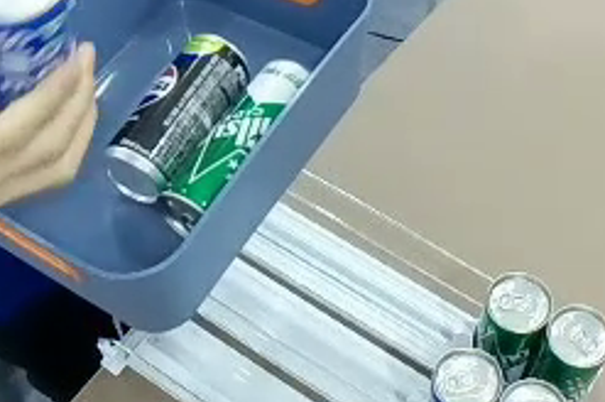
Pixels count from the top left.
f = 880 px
Operator: how far the black can located at (202,84) from the green can located at (576,346)
(Unit: cm) Digits only.
Robot: 32.9
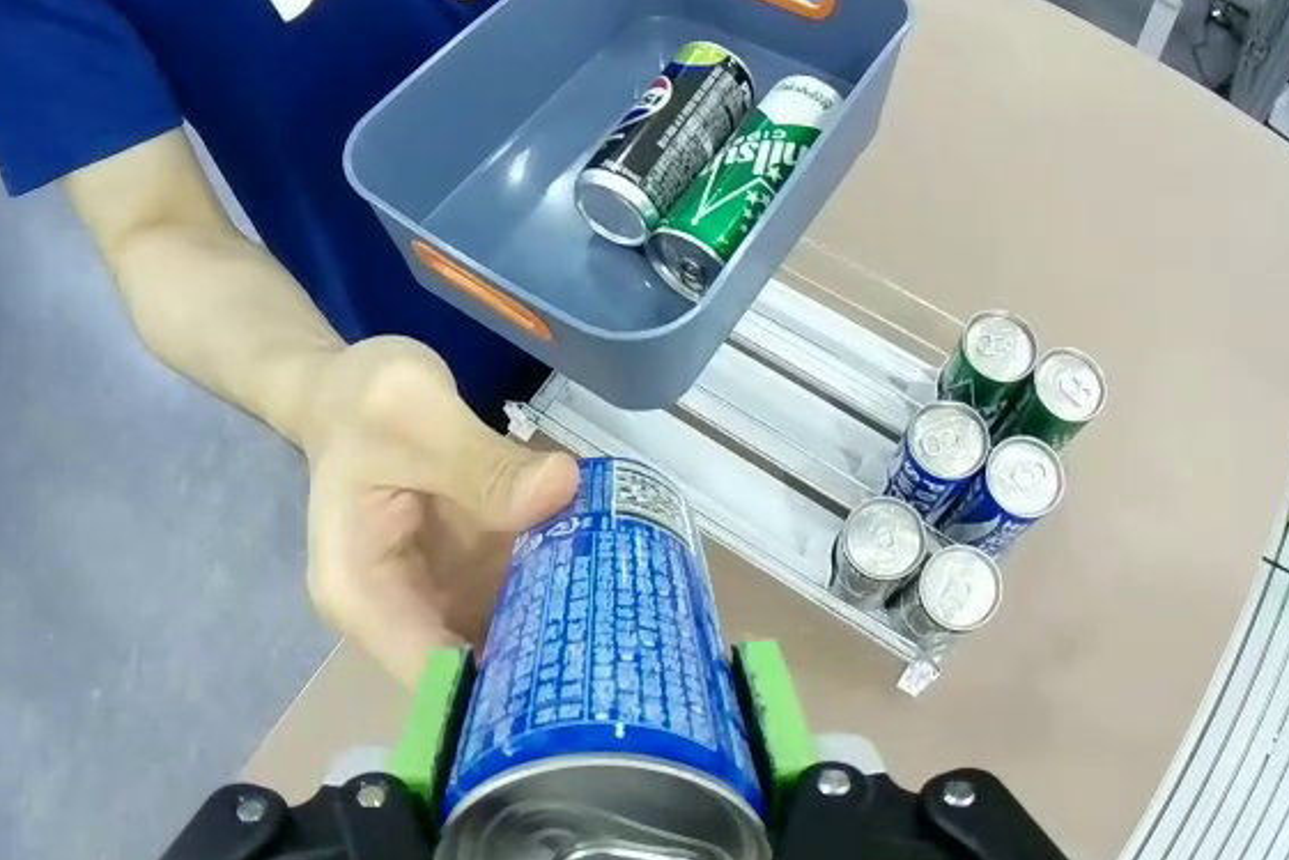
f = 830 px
Operator: how far the green can located at (704,231) from the blue beverage can located at (1014,490)
(Unit: cm) Digits only.
Robot: 25.1
